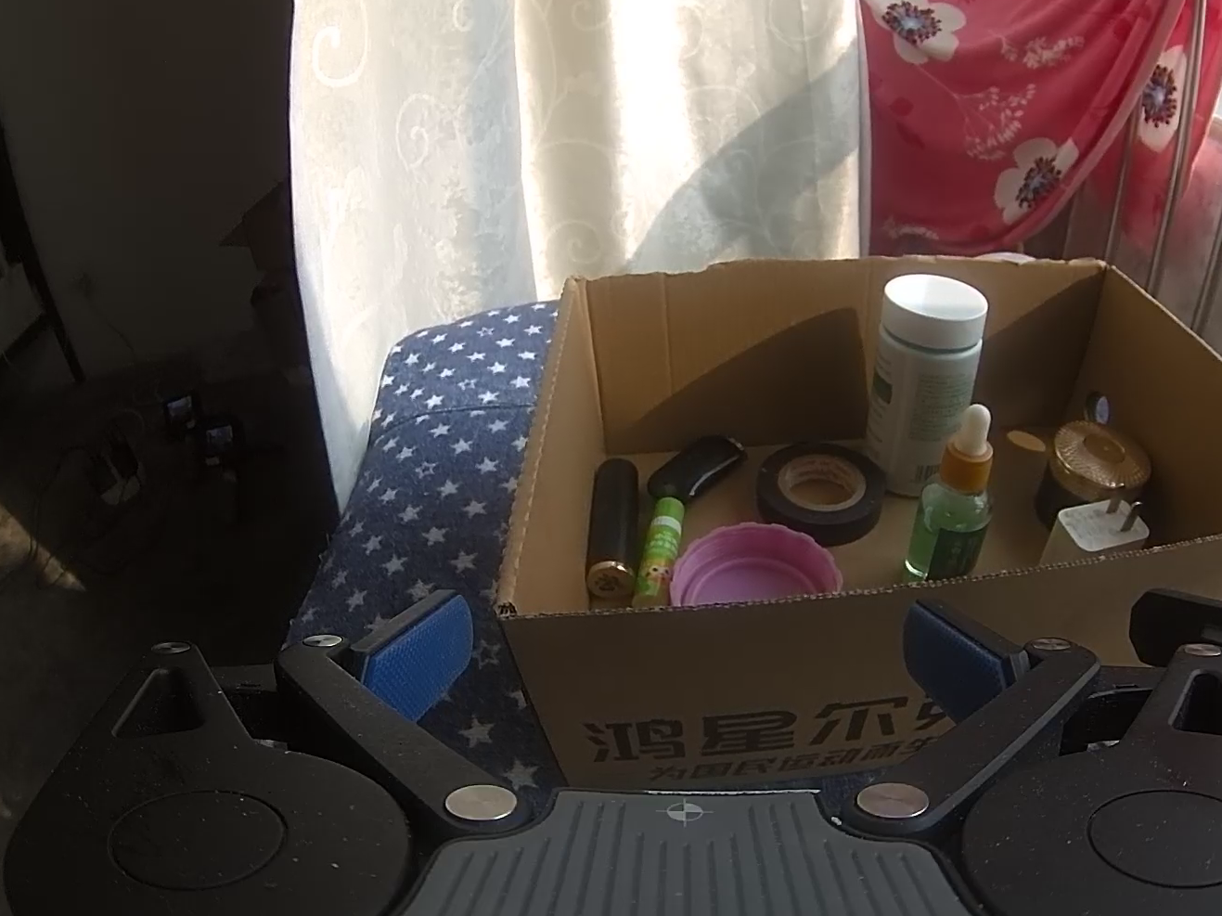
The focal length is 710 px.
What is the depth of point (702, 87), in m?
0.90
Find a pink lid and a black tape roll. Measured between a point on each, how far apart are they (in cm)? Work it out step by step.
Pink lid: at (750, 561), depth ~ 30.3 cm
Black tape roll: at (802, 465), depth ~ 34.8 cm
Gap in the image plane ~ 5.0 cm
Depth gap = 34.8 - 30.3 = 4.5 cm
Distance = sqrt(gap in the image plane**2 + depth gap**2) = sqrt(5.0**2 + 4.5**2) = 6.7 cm
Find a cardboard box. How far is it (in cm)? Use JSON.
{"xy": [755, 352], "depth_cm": 34.4}
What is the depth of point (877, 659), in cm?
17.1
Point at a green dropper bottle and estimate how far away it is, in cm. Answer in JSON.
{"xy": [951, 520], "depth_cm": 25.9}
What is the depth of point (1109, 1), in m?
0.83
